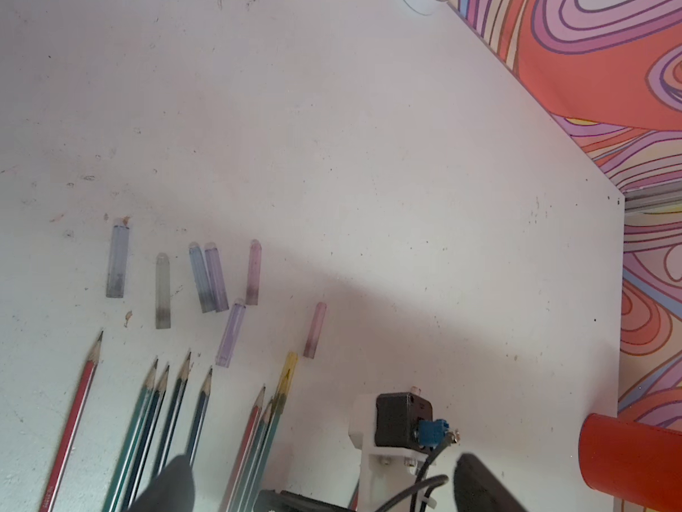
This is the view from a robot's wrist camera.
### State whether the bare red pencil located at 93,354 appears left or right of the gripper.
Left

### Teleop check — nudging the hand 30 centimeters forward, would it still be short of the bare red pencil located at 93,354? True or false?
False

